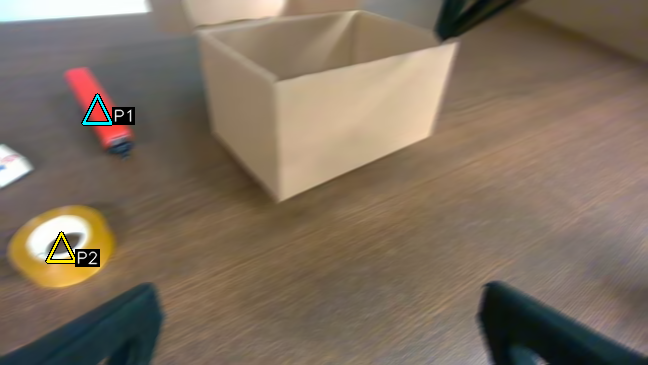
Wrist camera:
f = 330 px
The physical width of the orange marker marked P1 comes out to 0.02 m.
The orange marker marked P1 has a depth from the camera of 0.29 m.
